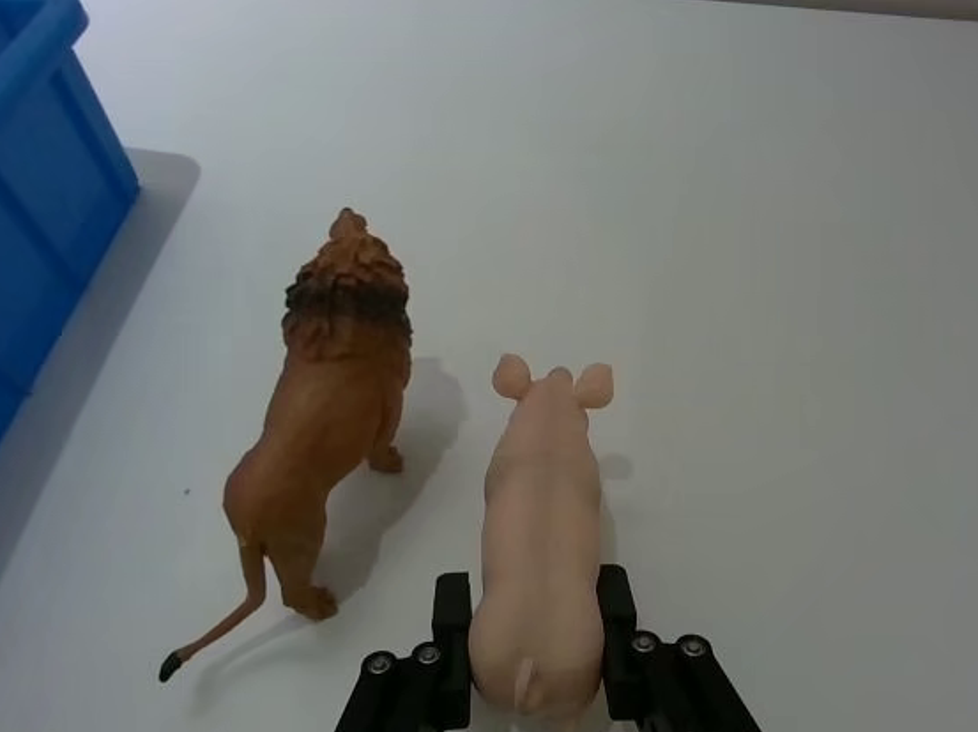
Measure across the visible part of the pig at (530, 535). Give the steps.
Physical size ≈ 2.8 cm
Endpoints: (484, 531), (600, 541)
Apparent size = √((600 - 484)² + (541 - 531)²) = 116 px
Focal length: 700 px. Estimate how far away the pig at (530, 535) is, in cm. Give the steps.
Depth = focal length × physical size / apparent size = 700 × 2.8 / 116 = 16.9 cm
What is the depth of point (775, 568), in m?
0.20
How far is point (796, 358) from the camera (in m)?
0.24
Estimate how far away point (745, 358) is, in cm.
24.2
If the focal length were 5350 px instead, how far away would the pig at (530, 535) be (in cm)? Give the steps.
Depth = focal length × physical size / apparent size = 5350 × 2.8 / 116 = 129.1 cm
